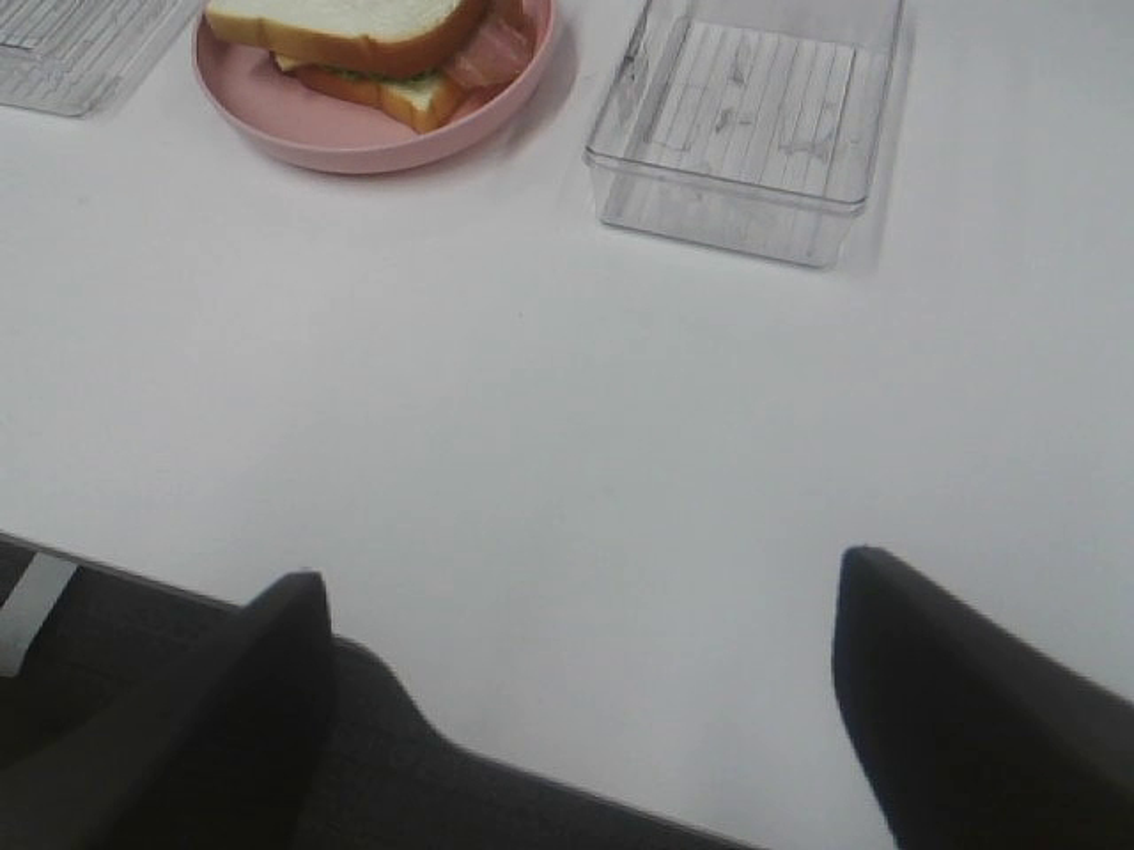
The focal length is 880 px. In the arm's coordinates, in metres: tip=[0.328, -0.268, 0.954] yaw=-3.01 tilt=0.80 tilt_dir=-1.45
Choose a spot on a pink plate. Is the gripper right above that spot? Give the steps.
Pink plate: pixel (305, 128)
Going straight down, the gripper lands at: (542, 738)
Error right in the picture ≈ -0.131 m
Error up in the picture ≈ 0.313 m
Picture right, in the arm's axes = (cos(yaw), sin(yaw)) = (cos(-3.01), sin(-3.01)) = (-0.991, -0.131)
Picture up, in the arm's axes = (-sin(yaw), cos(yaw)) = (0.131, -0.991)
Move = error right * picture right + error up * picture up = -0.131 * (-0.991, -0.131) + 0.313 * (0.131, -0.991) = (0.171, -0.293) m
Goal = tip + move = (0.328, -0.268) + (0.171, -0.293) = (0.499, -0.561) m
Distance to move = sqrt(0.171^2 + (-0.293)^2) = 0.339 m
Lined up (within 0.02 m)? 0.339 >= 0.02, so no
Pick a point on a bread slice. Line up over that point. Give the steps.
Bread slice: pixel (399, 39)
Going straight down, the gripper lands at: (542, 738)
Error right in the picture ≈ -0.077 m
Error up in the picture ≈ 0.335 m
Picture right, in the arm's axes = (cos(yaw), sin(yaw)) = (cos(-3.01), sin(-3.01)) = (-0.991, -0.131)
Picture up, in the arm's axes = (-sin(yaw), cos(yaw)) = (0.131, -0.991)
Move = error right * picture right + error up * picture up = -0.077 * (-0.991, -0.131) + 0.335 * (0.131, -0.991) = (0.120, -0.322) m
Goal = tip + move = (0.328, -0.268) + (0.120, -0.322) = (0.448, -0.590) m
Distance to move = sqrt(0.120^2 + (-0.322)^2) = 0.344 m
Lined up already (within 0.02 m)? 0.344 >= 0.02, so no
